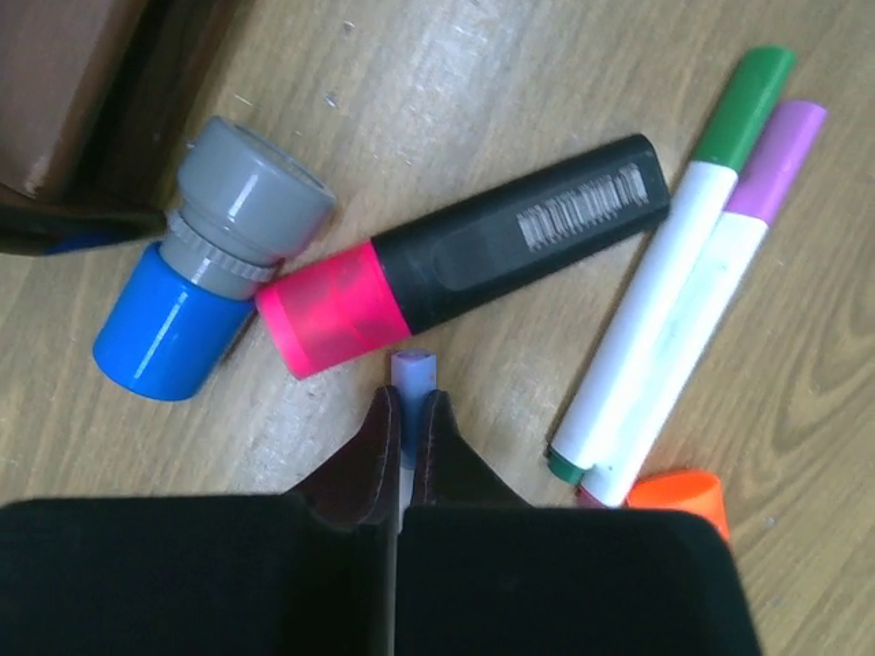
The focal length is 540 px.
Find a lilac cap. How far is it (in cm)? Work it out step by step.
Location: (790, 130)
Endpoints: (748, 215), (806, 102)
Apparent size = √((806 - 748)² + (215 - 102)²) = 127 px
Real size ≈ 3.0 cm
Depth = focal length × real size / apparent size = 540 × 3.0 / 127 = 12.8 cm
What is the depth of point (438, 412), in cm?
12.2
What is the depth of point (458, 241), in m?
0.130
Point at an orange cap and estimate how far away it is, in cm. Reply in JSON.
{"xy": [691, 491], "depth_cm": 14.9}
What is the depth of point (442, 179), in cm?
14.1
